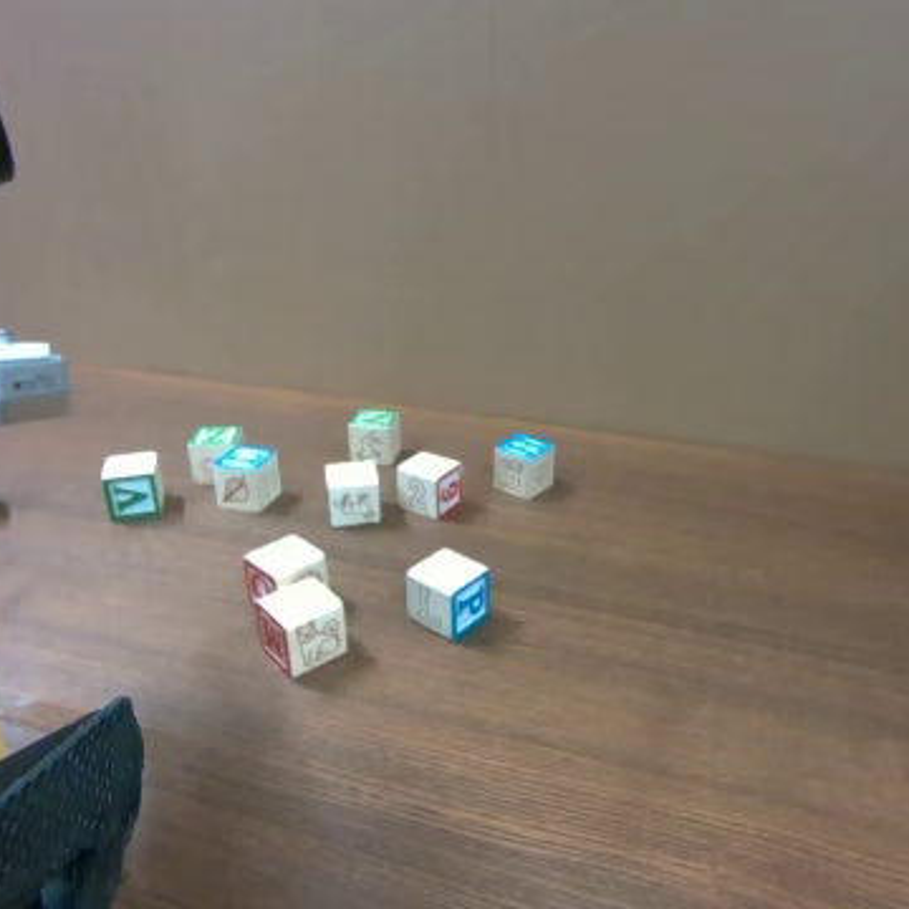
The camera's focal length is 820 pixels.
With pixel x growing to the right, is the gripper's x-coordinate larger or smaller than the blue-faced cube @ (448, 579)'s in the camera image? larger
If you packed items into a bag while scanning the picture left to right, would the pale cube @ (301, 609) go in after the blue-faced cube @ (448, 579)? no
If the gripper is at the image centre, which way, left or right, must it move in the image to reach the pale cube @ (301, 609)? left
